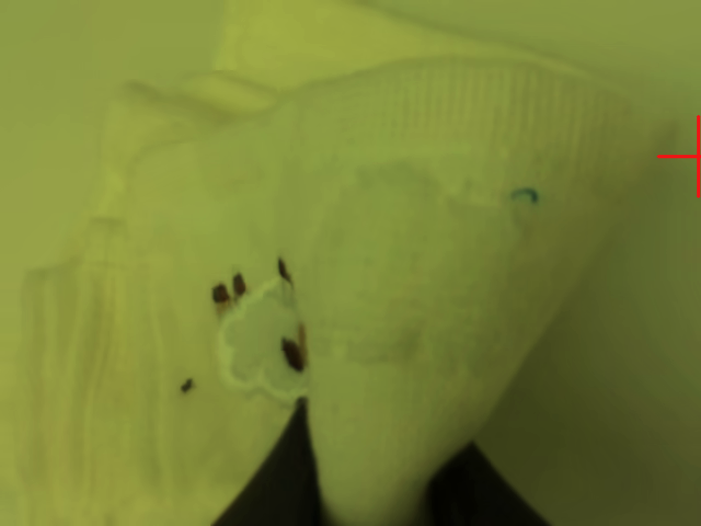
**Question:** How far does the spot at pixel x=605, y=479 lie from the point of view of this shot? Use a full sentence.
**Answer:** The scene depth at the spot at pixel x=605, y=479 is 150 millimeters.

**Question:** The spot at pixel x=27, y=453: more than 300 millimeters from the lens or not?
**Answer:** nope

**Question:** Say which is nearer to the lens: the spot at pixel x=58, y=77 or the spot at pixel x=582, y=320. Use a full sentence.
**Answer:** From the camera's viewpoint, the closer of the spot at pixel x=58, y=77 and the spot at pixel x=582, y=320 is the spot at pixel x=582, y=320.

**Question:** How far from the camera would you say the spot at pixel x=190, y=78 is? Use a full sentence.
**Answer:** The distance between the lens and the spot at pixel x=190, y=78 is 186 millimeters.

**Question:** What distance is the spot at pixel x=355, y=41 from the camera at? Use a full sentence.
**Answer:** Looking through the camera, the spot at pixel x=355, y=41 is about 174 millimeters away.

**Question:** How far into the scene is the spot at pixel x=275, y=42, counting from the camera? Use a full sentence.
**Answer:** From the lens, the spot at pixel x=275, y=42 is about 181 millimeters away.

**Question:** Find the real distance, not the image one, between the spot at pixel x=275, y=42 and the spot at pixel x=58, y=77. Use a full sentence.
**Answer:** Between the spot at pixel x=275, y=42 and the spot at pixel x=58, y=77, the distance is 67 millimeters.

